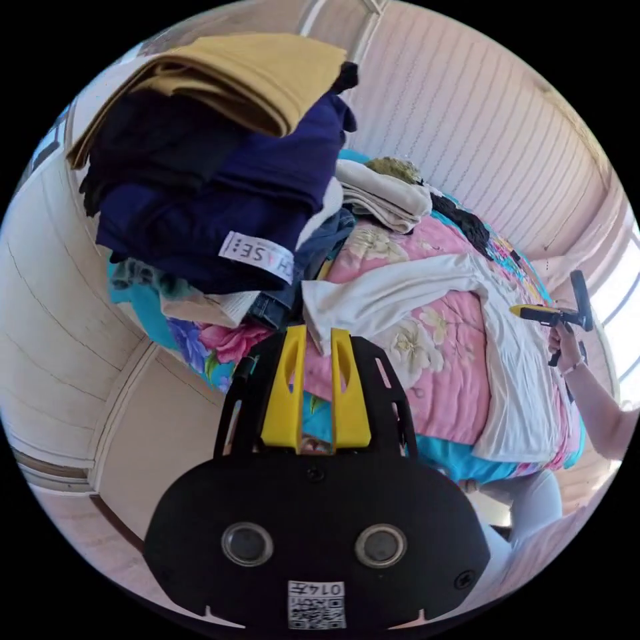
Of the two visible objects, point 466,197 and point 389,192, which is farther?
point 466,197

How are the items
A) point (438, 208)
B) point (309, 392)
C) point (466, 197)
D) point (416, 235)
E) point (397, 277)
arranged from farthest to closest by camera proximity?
point (466, 197)
point (438, 208)
point (416, 235)
point (397, 277)
point (309, 392)

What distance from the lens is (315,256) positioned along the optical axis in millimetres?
320

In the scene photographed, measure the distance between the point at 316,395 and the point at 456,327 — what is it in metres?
0.328

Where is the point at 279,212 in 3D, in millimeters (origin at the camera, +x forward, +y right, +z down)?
(118, -30, -82)

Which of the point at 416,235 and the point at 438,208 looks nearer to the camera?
the point at 416,235

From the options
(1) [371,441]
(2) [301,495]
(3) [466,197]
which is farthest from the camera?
(3) [466,197]

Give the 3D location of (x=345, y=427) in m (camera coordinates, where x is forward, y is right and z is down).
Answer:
(0.065, 0.009, 0.038)

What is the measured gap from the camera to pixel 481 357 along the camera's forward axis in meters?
0.333

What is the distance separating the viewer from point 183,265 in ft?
0.379

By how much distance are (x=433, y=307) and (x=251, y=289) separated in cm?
36.0

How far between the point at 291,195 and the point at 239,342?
0.762 ft

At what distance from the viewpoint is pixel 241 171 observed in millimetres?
98

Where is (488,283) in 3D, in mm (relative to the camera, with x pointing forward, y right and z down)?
(525, 624, -161)

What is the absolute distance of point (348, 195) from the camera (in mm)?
473

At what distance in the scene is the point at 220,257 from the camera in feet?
0.372

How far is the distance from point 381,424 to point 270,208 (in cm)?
14.5

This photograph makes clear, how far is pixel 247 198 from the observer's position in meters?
0.109

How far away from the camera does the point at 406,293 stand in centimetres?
34.8

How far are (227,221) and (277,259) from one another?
0.045 m

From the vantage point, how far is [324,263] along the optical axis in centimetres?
38.2

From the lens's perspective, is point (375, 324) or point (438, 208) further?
point (438, 208)

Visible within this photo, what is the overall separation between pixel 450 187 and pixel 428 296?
201.4 centimetres
